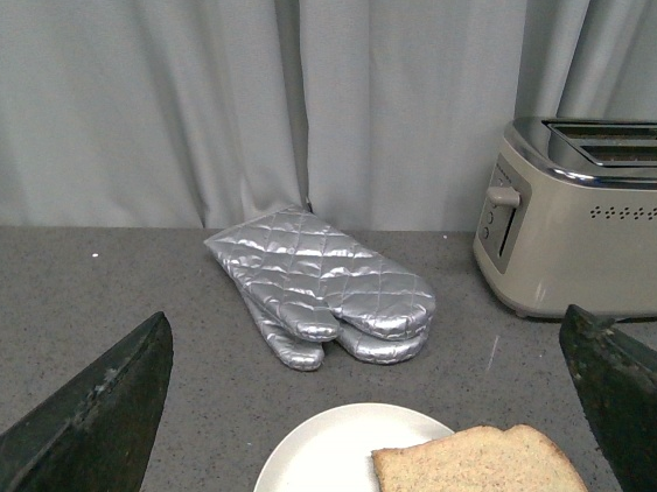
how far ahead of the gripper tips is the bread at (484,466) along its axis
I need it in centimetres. 13.8 cm
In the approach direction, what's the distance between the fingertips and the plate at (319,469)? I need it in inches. 5.9 in
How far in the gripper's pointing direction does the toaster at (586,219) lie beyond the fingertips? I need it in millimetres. 311 mm
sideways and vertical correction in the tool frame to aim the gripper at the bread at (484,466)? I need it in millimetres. 117 mm to the right / 260 mm down
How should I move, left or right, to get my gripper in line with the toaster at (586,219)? right
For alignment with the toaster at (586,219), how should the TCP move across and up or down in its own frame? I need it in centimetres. 24.7 cm to the right / 13.9 cm down
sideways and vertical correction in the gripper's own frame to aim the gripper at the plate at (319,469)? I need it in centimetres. 0.9 cm to the left / 27.9 cm down
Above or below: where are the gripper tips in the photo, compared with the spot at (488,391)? above
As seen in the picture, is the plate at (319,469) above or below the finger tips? below
